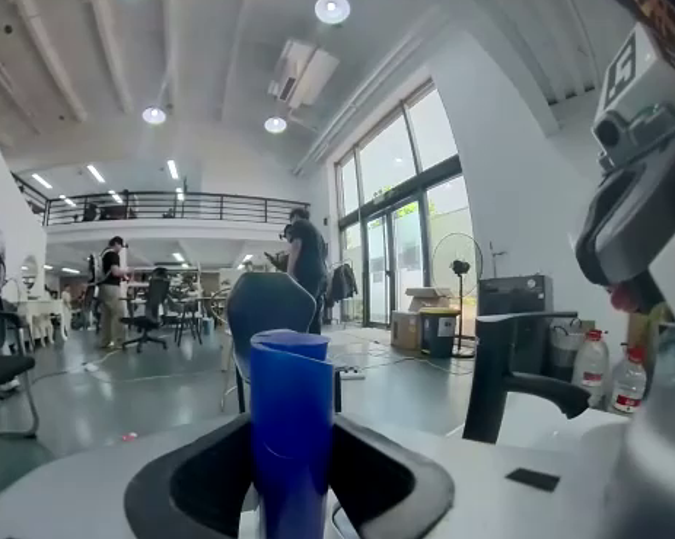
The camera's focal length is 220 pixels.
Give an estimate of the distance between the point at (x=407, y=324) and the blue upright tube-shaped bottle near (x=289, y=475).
10.0 ft.
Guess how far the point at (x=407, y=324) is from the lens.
9.4 ft.
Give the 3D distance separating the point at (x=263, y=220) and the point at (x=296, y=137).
8.7 ft.
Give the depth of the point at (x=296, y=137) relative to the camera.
19.5 ft.
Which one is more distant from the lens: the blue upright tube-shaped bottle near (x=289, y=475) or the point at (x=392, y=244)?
The point at (x=392, y=244).
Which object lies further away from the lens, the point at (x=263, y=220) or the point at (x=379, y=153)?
The point at (x=263, y=220).
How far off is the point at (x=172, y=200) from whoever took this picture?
15.0 ft.
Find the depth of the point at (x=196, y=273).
15.7 ft.
